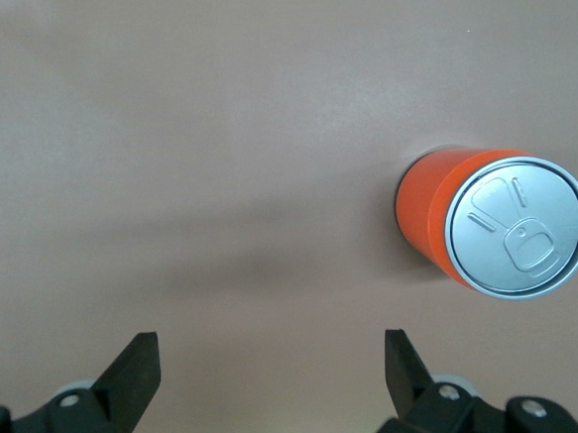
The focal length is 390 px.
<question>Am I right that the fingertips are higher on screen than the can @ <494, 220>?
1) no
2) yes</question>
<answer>1</answer>
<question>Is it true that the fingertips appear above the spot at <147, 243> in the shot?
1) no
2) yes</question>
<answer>1</answer>
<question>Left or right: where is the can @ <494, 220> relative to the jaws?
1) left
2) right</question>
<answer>2</answer>
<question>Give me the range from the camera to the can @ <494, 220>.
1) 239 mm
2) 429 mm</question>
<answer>2</answer>
